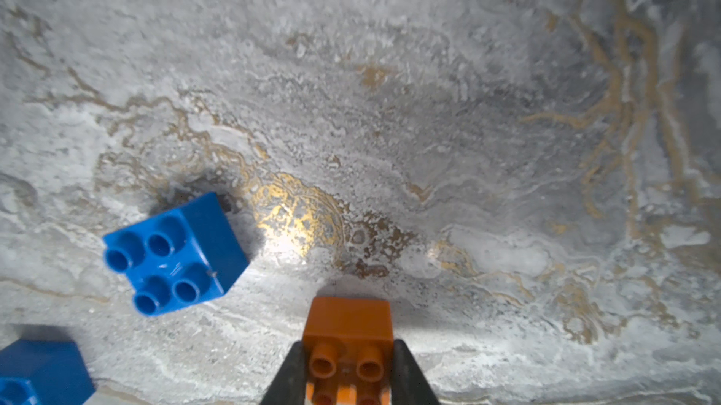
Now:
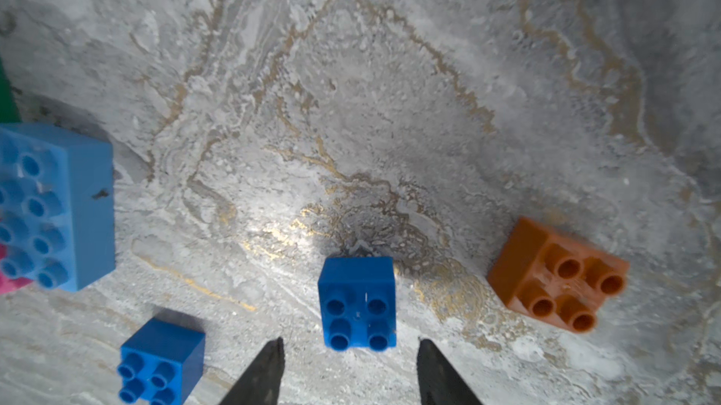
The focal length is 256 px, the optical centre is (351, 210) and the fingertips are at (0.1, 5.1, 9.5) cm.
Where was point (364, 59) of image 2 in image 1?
out of view
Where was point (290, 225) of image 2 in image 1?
[94, 188]
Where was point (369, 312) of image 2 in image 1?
[154, 255]
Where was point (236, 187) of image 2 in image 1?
[21, 161]
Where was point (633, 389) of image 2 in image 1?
[572, 280]
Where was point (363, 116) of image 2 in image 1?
[100, 22]
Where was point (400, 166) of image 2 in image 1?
[170, 71]
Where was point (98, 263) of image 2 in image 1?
out of view
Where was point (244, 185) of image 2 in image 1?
[27, 155]
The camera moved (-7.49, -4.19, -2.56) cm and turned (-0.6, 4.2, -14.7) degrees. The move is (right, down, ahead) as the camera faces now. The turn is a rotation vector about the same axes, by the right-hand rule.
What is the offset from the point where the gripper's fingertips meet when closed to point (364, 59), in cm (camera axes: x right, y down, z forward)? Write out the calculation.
Same point in image 1: out of view, so can't triangulate
Depth by eye ≈ 9.7 cm
Right of the camera ≈ 0.5 cm
Down from the camera ≈ -5.4 cm
From the fingertips = (right, down, depth) − fingertips = (0.5, -5.4, 9.7) − (0.1, 5.1, 9.5) = (0.4, -10.5, 0.2) cm
Between the fingers? no
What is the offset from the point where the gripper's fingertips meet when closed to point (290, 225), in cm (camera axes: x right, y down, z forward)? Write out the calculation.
Same point in image 1: (94, 188)
Lens distortion: small
Without the rotation = (94, 188) rotated by (0.6, -4.2, 14.7) degrees = (69, 111)
Shift in x = 69 − 290 = -221 px
Pixels from centre = 69 − 351 = -282 px
Depth = (focal length × move right − pixels from centre × move ahead) ÷ shift = (256 × (-7.49) − (-282) × (-2.56)) ÷ (-221) = (-1917.44 − 721.92) ÷ (-221) = -2639.36 ÷ (-221) = 11.9 cm
Right of the camera = (x − centre x) × depth ÷ focal length = (290 − 351) × 11.9 ÷ 256 = -2.8 cm
Down from the camera = (y − centre y) × depth ÷ focal length = (225 − 210) × 11.9 ÷ 256 = 0.7 cm
From the fingertips = (right, down, depth) − fingertips = (-2.8, 0.7, 11.9) − (0.1, 5.1, 9.5) = (-2.9, -4.4, 2.4) cm
Between the fingers? no
